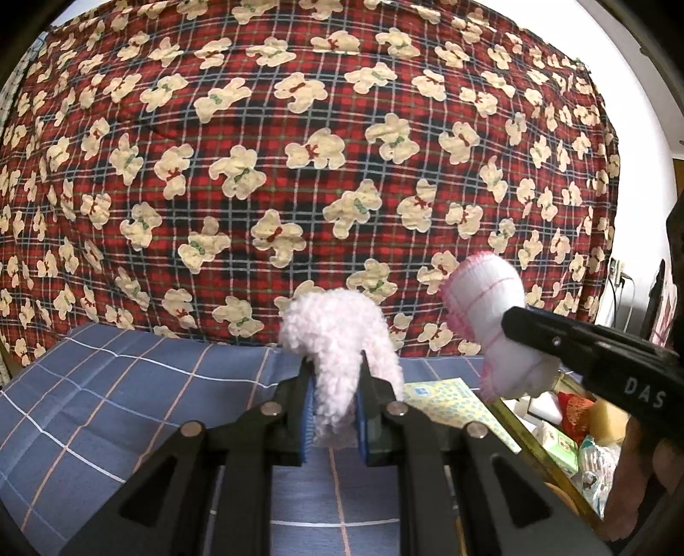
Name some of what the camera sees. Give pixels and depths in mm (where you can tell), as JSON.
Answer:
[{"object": "fluffy pale-pink plush cloth", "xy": [342, 338], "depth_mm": 102}, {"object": "blue checked sheet", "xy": [107, 385]}]

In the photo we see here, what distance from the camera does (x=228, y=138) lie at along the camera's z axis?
10.76 inches

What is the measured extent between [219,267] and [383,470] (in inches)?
12.28

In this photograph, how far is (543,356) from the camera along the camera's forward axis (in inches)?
4.09

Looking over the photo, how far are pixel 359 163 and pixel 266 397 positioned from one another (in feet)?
1.02

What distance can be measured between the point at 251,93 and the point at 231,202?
0.16 metres

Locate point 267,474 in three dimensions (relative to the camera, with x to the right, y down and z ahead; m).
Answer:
(-0.017, 0.047, 0.055)

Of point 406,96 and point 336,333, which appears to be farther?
point 406,96

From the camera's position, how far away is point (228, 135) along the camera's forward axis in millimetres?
272

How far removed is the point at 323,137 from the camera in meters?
0.29

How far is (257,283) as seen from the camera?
1.132ft

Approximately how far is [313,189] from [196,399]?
11.43 inches

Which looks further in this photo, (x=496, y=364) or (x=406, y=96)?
(x=406, y=96)

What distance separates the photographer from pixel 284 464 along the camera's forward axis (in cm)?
6.6

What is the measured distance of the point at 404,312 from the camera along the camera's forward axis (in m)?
0.40

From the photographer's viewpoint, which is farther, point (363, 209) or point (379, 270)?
point (379, 270)

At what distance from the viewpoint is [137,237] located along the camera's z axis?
29.1cm

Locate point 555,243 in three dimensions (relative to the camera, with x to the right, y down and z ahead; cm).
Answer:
(48.1, -10.8, 41.0)
